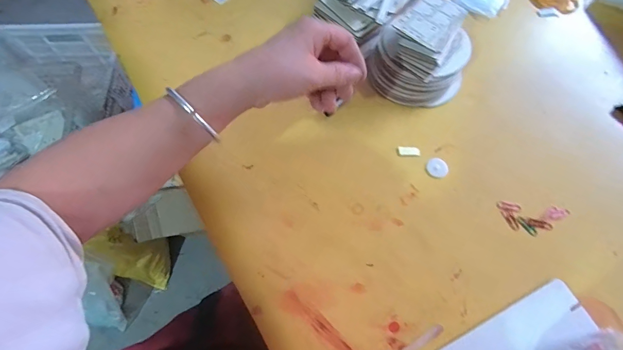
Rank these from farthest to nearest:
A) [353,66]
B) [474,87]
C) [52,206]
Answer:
[474,87]
[353,66]
[52,206]

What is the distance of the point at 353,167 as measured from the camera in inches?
18.65

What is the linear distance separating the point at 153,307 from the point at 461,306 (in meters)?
1.019

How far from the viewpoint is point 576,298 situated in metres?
0.402

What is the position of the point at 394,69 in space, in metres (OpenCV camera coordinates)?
(0.115, -0.147, 0.496)

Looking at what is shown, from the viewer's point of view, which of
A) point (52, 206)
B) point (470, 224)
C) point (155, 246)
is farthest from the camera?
point (155, 246)

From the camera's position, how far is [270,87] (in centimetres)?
33.5

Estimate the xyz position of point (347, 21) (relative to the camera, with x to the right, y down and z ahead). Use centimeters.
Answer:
(5.5, -23.4, 54.3)

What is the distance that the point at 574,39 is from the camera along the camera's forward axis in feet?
1.873

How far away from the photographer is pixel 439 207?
45.0 cm

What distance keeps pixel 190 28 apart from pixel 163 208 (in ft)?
1.601

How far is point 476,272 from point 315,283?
19.0 centimetres

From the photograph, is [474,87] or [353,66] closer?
[353,66]

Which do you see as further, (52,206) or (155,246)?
(155,246)

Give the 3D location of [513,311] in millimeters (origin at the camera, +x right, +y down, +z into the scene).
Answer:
(227, 154, 401)

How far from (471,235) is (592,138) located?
22.3cm

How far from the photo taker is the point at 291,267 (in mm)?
420

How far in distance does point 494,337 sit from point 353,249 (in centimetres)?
17.8

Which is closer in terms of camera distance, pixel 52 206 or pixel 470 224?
pixel 52 206

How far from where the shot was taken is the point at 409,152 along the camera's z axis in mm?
480

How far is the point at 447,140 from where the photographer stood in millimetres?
491

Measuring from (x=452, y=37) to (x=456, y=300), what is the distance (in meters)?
0.337

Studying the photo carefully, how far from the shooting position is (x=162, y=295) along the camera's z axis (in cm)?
113.7
